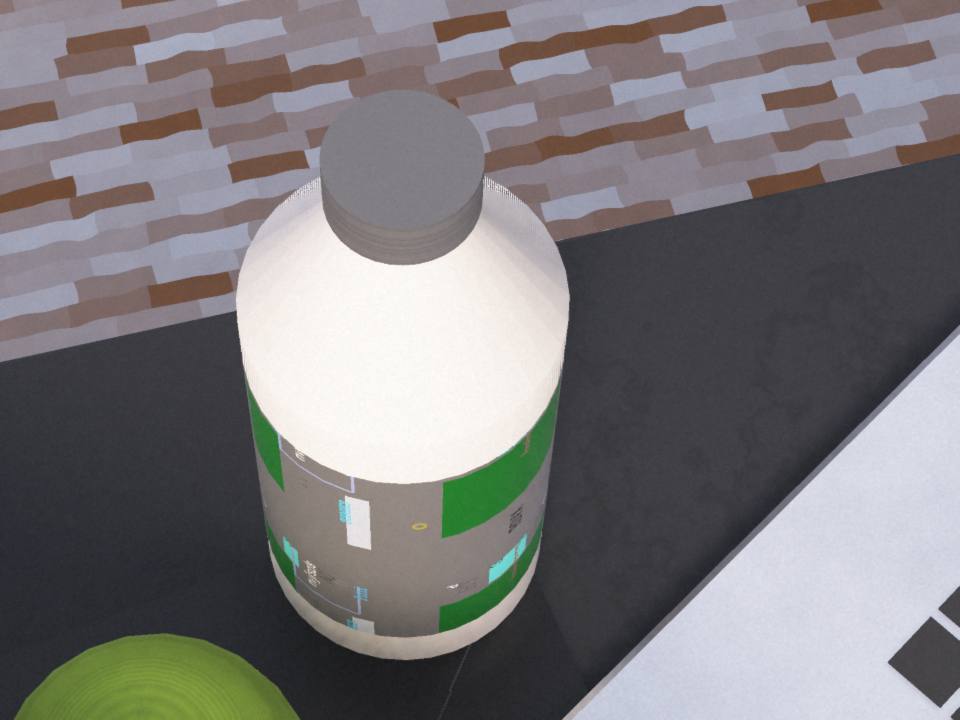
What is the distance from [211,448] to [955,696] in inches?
7.54

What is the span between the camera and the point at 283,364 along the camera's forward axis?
443mm

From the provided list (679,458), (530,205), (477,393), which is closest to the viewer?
(477,393)

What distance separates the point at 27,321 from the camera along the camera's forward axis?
4.311ft

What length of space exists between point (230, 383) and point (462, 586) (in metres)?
0.101

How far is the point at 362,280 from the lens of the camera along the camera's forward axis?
42.5 centimetres

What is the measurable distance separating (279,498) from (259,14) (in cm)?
96.2

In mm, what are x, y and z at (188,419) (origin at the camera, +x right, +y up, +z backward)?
(-74, -15, -575)

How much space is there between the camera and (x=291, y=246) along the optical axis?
0.440 metres

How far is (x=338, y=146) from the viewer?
0.413 m

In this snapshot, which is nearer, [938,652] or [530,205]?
[938,652]

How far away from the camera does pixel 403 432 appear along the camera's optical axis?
440 millimetres

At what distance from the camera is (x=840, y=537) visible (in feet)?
1.806

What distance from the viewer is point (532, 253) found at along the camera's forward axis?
0.449 meters

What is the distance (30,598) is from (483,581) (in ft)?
0.379

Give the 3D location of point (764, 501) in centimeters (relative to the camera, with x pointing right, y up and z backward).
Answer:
(7.1, -3.5, -56.9)

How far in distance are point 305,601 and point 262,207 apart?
2.740 ft

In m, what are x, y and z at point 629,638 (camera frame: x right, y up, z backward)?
(0.036, -0.067, -0.551)

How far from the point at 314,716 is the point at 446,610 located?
4.5 cm

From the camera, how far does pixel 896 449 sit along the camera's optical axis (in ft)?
1.844

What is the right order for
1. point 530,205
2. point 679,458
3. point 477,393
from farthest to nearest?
1. point 530,205
2. point 679,458
3. point 477,393

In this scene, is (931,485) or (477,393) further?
(931,485)
